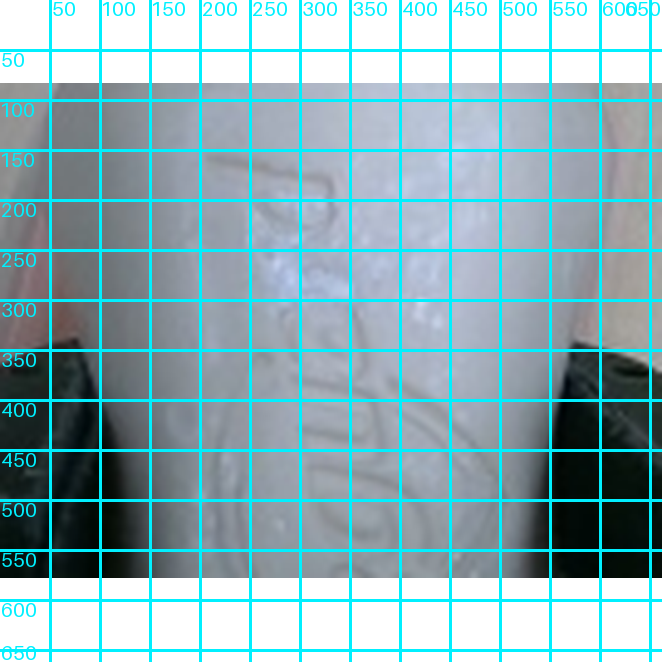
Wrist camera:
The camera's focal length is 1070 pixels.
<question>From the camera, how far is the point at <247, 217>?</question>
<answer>The photo places the point at <247, 217> at a depth of 7.6 cm.</answer>
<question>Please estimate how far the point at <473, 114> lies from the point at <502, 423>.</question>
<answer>The real-world distance between the point at <473, 114> and the point at <502, 423> is approximately 2.3 cm.</answer>
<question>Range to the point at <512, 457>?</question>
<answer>The depth of the point at <512, 457> is 7.9 cm.</answer>
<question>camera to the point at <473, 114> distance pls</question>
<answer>The distance from the camera to the point at <473, 114> is 8.0 cm.</answer>
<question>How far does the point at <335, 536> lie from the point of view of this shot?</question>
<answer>In this image, the depth of the point at <335, 536> is roughly 7.3 cm.</answer>
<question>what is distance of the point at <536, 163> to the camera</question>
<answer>The camera sees the point at <536, 163> at a depth of 8.2 cm.</answer>
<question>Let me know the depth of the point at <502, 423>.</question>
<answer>Looking through the camera, the point at <502, 423> is about 7.9 cm away.</answer>
